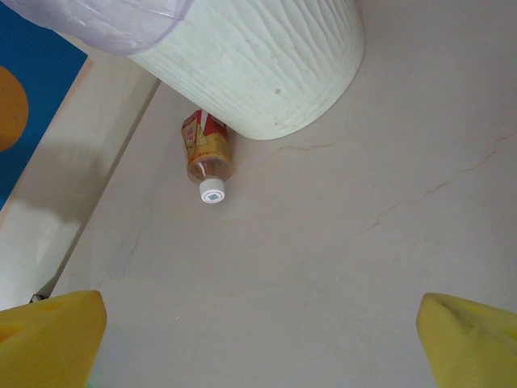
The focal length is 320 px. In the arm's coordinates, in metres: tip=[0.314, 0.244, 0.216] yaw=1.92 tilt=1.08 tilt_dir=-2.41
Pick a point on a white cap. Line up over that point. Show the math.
White cap: pixel (211, 187)
Going straight down, the gripper lands at: (411, 343)
Error right in the picture: about -0.185 m
Error up in the picture: about 0.175 m
Picture right, in the arm's axes = (cos(yaw), sin(yaw)) = (cos(1.92), sin(1.92)) = (-0.342, 0.940)
Picture up, in the arm's axes = (-sin(yaw), cos(yaw)) = (-0.940, -0.342)
Move = error right * picture right + error up * picture up = -0.185 * (-0.342, 0.940) + 0.175 * (-0.940, -0.342) = (-0.101, -0.234) m
Goal = tip + move = (0.314, 0.244) + (-0.101, -0.234) = (0.213, 0.010) m
Length of the move = sqrt((-0.101)^2 + (-0.234)^2) = 0.255 m
Lined up already (within 0.02 m)? 0.255 >= 0.02, so no
